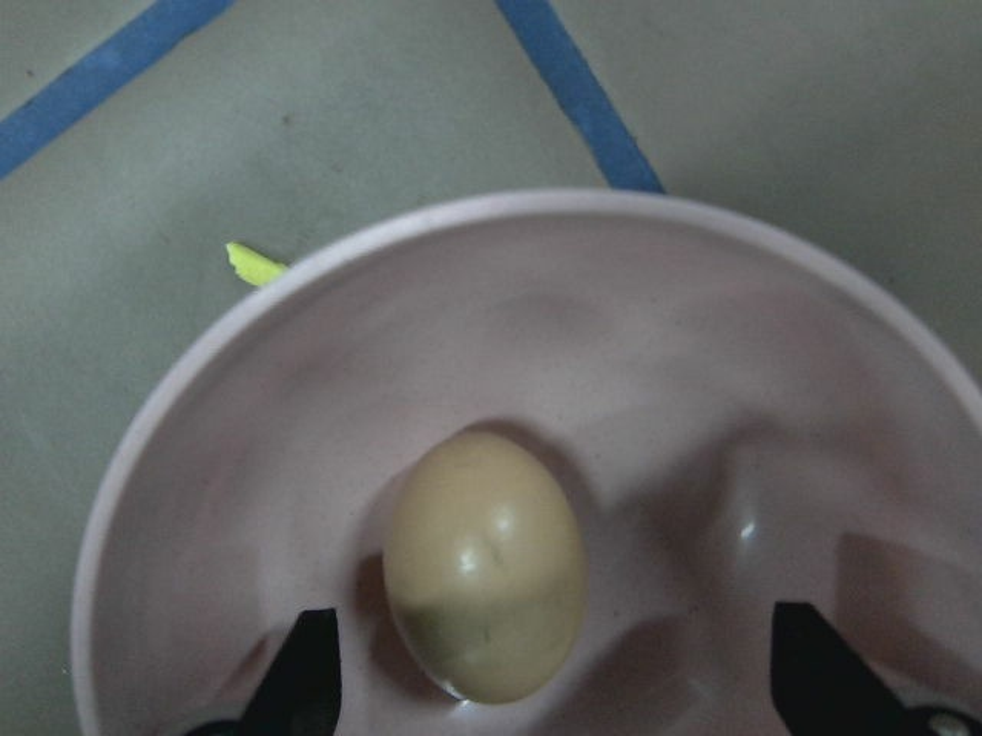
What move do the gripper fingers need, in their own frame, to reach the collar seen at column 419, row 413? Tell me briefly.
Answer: The camera can't see the collar from here.
